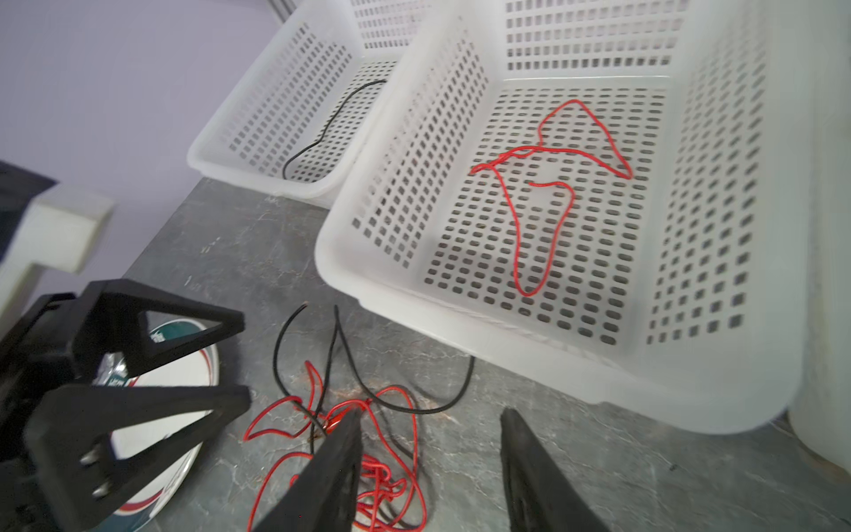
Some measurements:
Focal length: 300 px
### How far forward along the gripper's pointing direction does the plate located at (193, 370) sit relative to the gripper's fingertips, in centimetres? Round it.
Approx. 20 cm.

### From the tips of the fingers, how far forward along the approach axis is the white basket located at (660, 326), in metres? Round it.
It's 0.09 m.

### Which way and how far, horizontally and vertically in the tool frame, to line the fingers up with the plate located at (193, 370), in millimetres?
The in-plane displacement from the gripper axis to the plate located at (193, 370) amounts to 276 mm to the left and 184 mm down.

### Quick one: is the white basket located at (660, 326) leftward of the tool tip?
No

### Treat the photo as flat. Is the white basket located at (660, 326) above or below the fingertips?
In the photo, the white basket located at (660, 326) is above the fingertips.

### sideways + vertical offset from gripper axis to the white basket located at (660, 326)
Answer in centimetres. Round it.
You'd move 15 cm to the right and 4 cm down.

